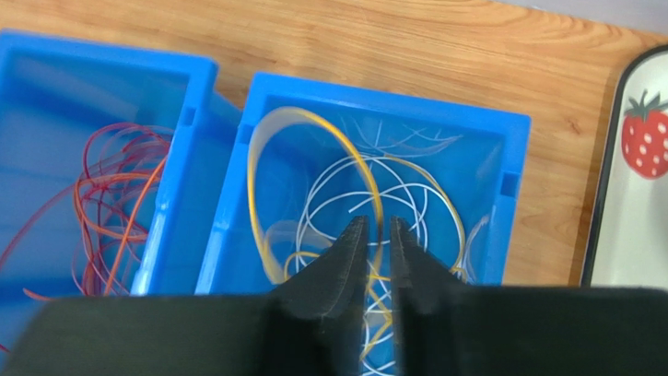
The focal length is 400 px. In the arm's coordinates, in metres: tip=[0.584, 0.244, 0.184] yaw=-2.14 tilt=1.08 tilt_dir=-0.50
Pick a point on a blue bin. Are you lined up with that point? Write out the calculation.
Blue bin: pixel (71, 85)
Spot straight below the gripper: (405, 242)
Error right in the picture ≈ -0.240 m
Error up in the picture ≈ 0.114 m
Picture right, in the arm's axes = (cos(yaw), sin(yaw)) = (cos(-2.14), sin(-2.14)) = (-0.539, -0.842)
Picture up, in the arm's axes = (-sin(yaw), cos(yaw)) = (0.842, -0.539)
Move = error right × picture right + error up × picture up = -0.240 × (-0.539, -0.842) + 0.114 × (0.842, -0.539) = (0.225, 0.141) m
New position = tip + move = (0.584, 0.244) + (0.225, 0.141) = (0.809, 0.385) m
Length of the move = √(0.225² + 0.141²) = 0.266 m
Lined up (within 0.02 m)? 0.266 ≥ 0.02, so no
